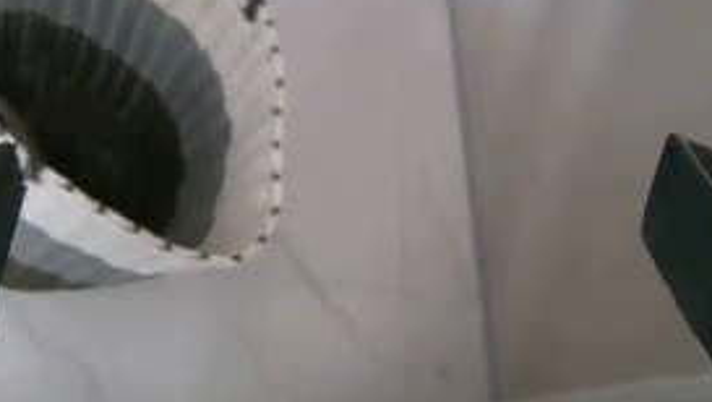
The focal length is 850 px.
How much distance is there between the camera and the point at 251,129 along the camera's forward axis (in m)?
0.904

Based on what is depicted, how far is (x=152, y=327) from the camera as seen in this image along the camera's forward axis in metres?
1.166

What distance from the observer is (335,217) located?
1.354 m

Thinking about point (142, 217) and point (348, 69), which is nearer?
point (142, 217)

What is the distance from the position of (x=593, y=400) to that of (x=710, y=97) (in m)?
0.447

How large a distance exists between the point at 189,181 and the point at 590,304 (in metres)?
0.617

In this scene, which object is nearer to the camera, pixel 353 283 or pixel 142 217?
pixel 142 217

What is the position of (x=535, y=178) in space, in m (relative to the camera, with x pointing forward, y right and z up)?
(1.385, 0.284, 0.036)

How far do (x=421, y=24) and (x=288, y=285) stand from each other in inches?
22.46

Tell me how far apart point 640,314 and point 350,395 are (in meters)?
0.427

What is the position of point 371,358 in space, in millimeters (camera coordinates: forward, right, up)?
(1311, 21, -242)

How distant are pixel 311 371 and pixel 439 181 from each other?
417 mm

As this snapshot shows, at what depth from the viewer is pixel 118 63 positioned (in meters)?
1.096

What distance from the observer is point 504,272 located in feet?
4.645

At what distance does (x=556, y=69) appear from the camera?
4.521 feet

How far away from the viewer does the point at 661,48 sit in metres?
1.230

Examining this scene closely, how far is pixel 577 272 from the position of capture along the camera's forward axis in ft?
4.249

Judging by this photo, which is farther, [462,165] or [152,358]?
[462,165]

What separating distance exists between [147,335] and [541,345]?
0.602m

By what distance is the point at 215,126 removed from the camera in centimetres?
100.3

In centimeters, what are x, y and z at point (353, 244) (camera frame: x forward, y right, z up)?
(135.5, -0.7, -6.8)
